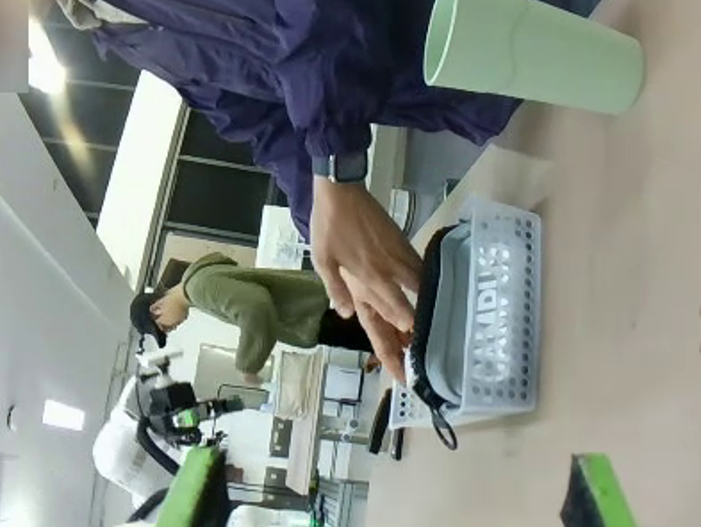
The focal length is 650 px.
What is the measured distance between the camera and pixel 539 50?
41.2cm

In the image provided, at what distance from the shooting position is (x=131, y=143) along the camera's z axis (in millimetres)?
4958

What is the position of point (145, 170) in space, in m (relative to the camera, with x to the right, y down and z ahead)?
(-1.640, -0.746, 5.001)

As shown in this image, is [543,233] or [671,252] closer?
[671,252]

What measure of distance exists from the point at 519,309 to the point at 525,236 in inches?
2.86

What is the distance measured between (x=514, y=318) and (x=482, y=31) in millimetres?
259

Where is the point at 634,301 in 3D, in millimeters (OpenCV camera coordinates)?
(207, 27, 444)

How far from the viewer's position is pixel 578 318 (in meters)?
0.533

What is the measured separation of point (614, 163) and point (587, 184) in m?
0.053

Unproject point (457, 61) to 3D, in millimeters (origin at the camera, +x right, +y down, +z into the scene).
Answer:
(71, -133, 412)

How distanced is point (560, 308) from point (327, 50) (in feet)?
1.021

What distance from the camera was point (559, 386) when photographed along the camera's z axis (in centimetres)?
55.1

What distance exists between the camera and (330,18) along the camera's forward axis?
53.3cm

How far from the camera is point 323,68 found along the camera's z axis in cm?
55.9

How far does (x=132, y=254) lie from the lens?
202.69 inches

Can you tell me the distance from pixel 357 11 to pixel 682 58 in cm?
27.9

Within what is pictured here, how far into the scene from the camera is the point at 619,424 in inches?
17.23

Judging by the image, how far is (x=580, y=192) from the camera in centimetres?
55.8

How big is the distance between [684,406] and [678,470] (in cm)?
4.1
